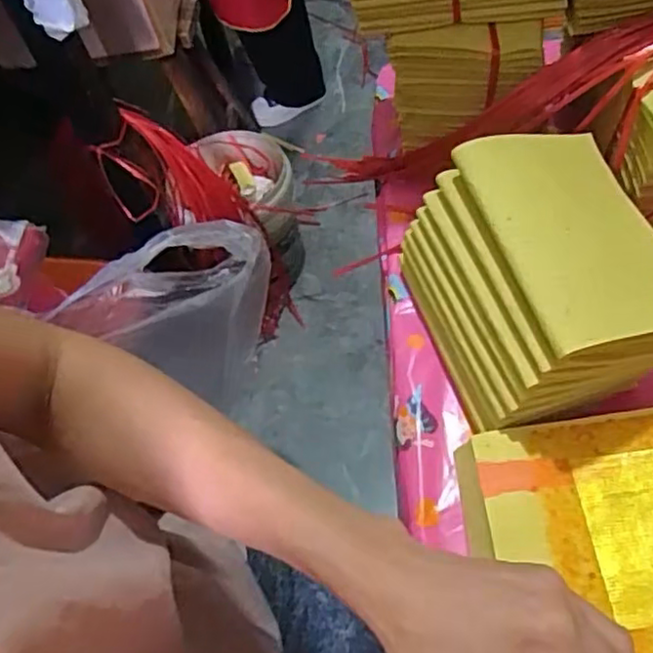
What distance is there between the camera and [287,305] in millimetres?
1442

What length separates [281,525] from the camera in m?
0.338

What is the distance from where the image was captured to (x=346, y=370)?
136.7 centimetres

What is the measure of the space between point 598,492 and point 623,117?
258 mm

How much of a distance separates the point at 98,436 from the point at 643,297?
31.1 centimetres

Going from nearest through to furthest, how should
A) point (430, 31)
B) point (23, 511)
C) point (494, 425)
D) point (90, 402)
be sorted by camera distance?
point (23, 511) < point (90, 402) < point (494, 425) < point (430, 31)

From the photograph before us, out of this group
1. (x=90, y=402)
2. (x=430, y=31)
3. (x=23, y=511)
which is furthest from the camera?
(x=430, y=31)

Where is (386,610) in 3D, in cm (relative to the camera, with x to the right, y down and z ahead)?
(2.8, 12.4, 31.0)

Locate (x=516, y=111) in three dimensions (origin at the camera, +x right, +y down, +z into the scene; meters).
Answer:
(0.149, -0.168, 0.480)

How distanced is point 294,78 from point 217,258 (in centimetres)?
99.0

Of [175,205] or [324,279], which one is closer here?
[175,205]

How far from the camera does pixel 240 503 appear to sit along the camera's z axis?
0.349 meters

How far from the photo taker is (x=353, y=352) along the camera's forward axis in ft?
4.503

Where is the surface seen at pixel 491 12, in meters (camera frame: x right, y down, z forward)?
(0.125, -0.240, 0.459)

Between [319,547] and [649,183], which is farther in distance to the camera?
[649,183]

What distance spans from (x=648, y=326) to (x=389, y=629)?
0.668 ft

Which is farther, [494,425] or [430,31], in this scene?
[430,31]

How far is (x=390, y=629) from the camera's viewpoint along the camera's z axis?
1.008 ft

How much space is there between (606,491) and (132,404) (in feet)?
0.890

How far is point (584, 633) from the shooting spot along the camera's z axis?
0.943ft

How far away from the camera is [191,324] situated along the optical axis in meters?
0.838

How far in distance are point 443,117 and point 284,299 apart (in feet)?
3.085

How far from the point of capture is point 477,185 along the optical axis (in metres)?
0.400
